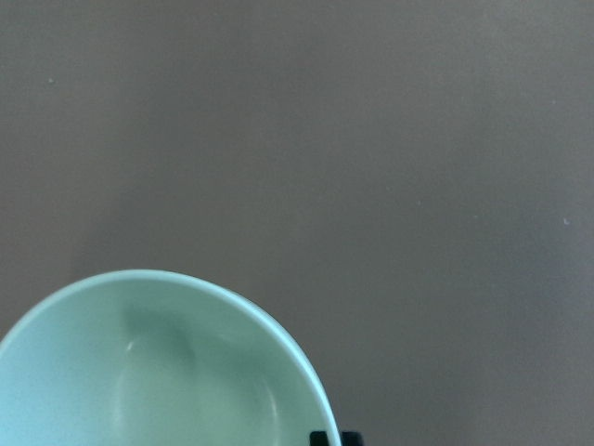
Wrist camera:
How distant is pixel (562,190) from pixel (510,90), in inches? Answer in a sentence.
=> The segment joining pixel (510,90) and pixel (562,190) has a length of 2.3 in.
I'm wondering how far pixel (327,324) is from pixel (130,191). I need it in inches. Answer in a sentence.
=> Taking depth into account, pixel (130,191) and pixel (327,324) are 5.5 in apart.
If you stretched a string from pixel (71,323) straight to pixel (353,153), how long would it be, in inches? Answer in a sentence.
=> distance from pixel (71,323) to pixel (353,153) is roughly 6.3 in
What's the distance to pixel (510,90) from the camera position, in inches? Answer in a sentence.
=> From the lens, pixel (510,90) is about 8.8 in away.
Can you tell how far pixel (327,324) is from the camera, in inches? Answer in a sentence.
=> The z-distance from the camera to pixel (327,324) is 8.9 in.
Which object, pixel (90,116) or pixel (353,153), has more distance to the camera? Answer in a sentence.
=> Of pixel (90,116) and pixel (353,153), the camera is farther from pixel (90,116).
